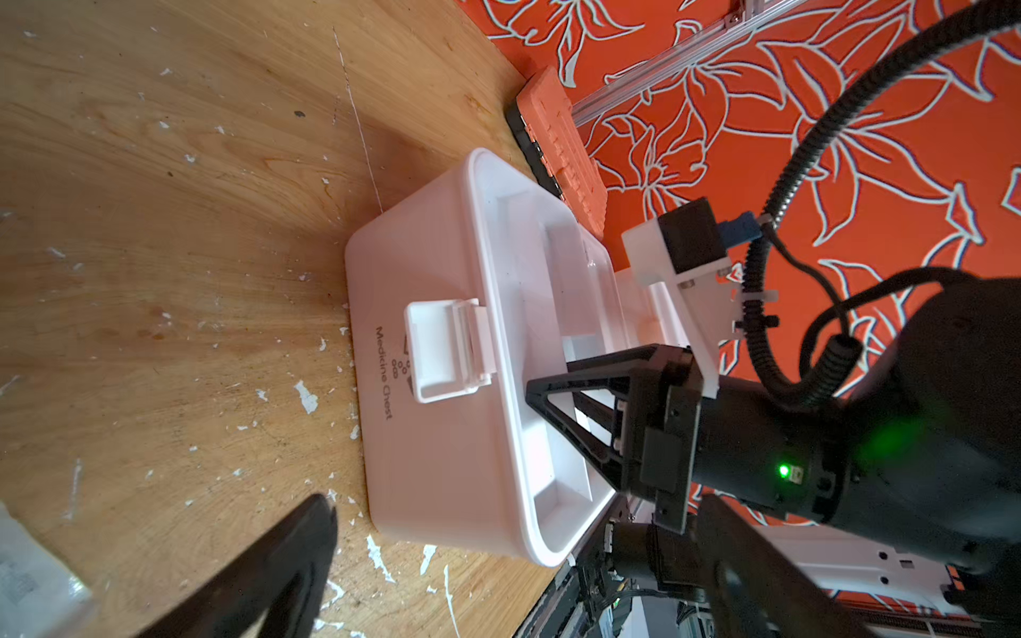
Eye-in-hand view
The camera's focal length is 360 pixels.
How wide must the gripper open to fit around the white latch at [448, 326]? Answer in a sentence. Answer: It measures about 40 millimeters.
